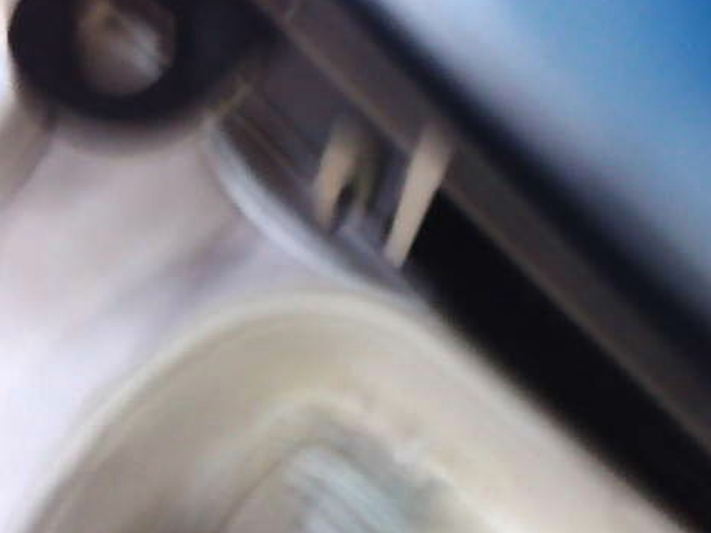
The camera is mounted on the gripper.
pixel column 216, row 294 further from lens than pixel column 494, row 151
Options: No | Yes
Answer: Yes
need distance pixel column 439, row 170 to pixel column 676, row 268
Options: 3.0 cm | 11.4 cm | 5.8 cm | 22.3 cm
Answer: 3.0 cm
Tell me how far into the scene pixel column 439, row 170 sits, measured from the camera.
Options: 17.7 cm | 8.6 cm
Answer: 8.6 cm
Estimate the camera's range to pixel column 90, row 405.
Options: 4.4 cm | 8.9 cm | 2.2 cm | 18.1 cm
Answer: 18.1 cm
Find the distance between pixel column 59, row 107 and the camera.
Options: 11.4 cm | 6.0 cm
Answer: 11.4 cm
From this vantage point, how far off is pixel column 676, row 268?
Options: 12.3 cm | 7.3 cm
Answer: 7.3 cm
Find the real distance, not the image one, between pixel column 494, row 151 and pixel column 90, row 405.
Options: 23.5 cm | 14.0 cm | 39.4 cm
Answer: 14.0 cm
how far is pixel column 59, row 107 from pixel column 216, row 294 in real life
Options: 7.9 cm | 4.7 cm | 13.4 cm | 2.8 cm
Answer: 7.9 cm
